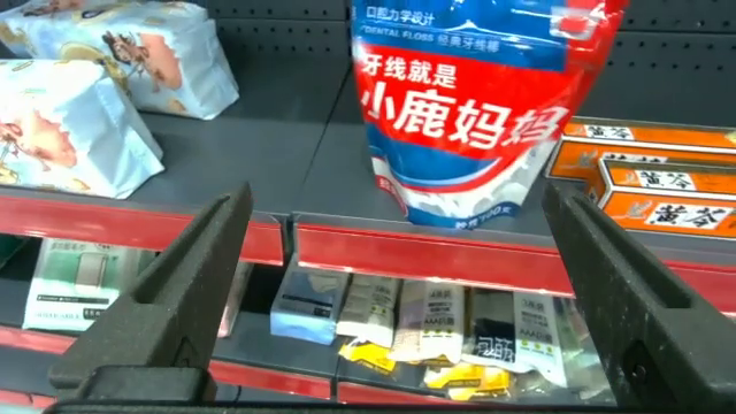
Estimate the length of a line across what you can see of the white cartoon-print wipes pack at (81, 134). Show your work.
True size: about 11.4 cm
Edge pixels: (81, 61), (81, 192)
Size in pixels = 192 - 61 = 131 px
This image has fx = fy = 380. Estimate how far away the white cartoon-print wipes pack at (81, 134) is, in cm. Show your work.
Distance = focal length * true size / size in pixels = 380 * 11.4 / 131 = 33.1 cm
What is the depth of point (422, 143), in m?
0.26
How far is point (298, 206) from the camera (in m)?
0.33
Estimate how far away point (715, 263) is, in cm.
27.2
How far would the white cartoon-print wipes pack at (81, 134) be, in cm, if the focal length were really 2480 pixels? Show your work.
Distance = focal length * true size / size in pixels = 2480 * 11.4 / 131 = 215.8 cm
